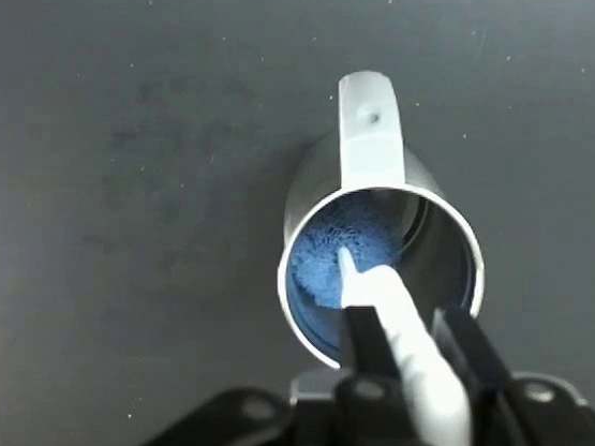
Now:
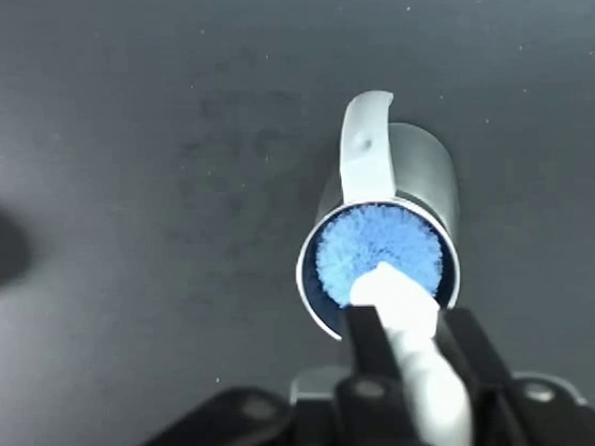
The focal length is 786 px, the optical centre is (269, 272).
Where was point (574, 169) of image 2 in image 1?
[553, 198]
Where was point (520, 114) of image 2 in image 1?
[501, 131]
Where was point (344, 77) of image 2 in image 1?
[310, 72]
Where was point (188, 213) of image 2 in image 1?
[113, 214]
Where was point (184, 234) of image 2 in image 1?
[106, 238]
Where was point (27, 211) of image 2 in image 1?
out of view
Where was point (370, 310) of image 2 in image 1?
on the gripper
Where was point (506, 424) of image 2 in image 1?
on the gripper
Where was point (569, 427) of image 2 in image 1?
on the gripper
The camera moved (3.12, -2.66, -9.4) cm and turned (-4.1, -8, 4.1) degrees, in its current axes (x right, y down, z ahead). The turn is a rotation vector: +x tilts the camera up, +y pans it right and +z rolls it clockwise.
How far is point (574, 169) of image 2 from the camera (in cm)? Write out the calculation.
Same point in image 1: (553, 198)
Lens distortion: small
With the camera's turn undone = (553, 198) rotated by (4.1, 8, -4.1) degrees = (680, 108)
Parallax in x = 680 - 574 = 106 px
Pixels from centre = 680 - 269 = 411 px
Depth = (focal length · move right - pixels from centre · move ahead) / parallax = (786 · 3.12 - 411 · (-9.4)) / 106 = (2452.32 - (-3863.4)) / 106 = 6315.72 / 106 = 59.6 cm
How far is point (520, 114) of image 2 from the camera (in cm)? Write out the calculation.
Same point in image 1: (501, 131)
Lens distortion: small
With the camera's turn undone = (501, 131) rotated by (4.1, 8, -4.1) degrees = (618, 41)
Parallax in x = 618 - 520 = 98 px
Pixels from centre = 618 - 269 = 349 px
Depth = (focal length · move right - pixels from centre · move ahead) / parallax = (786 · 3.12 - 349 · (-9.4)) / 98 = (2452.32 - (-3280.6)) / 98 = 5732.92 / 98 = 58.5 cm
